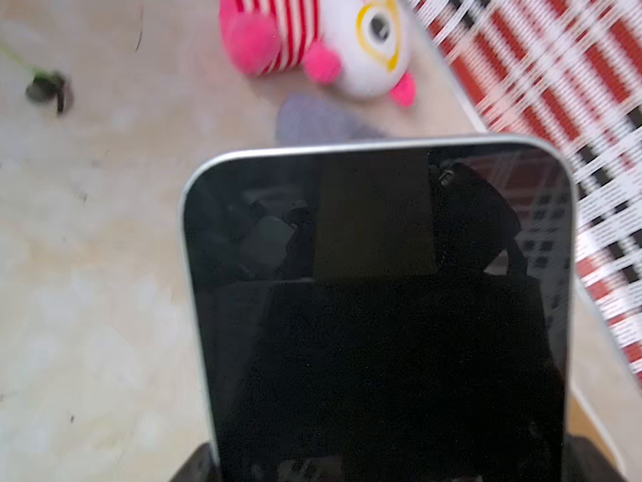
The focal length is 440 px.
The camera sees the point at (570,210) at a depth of 7 cm.
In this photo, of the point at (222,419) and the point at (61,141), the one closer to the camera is the point at (222,419).
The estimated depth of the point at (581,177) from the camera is 49 cm.
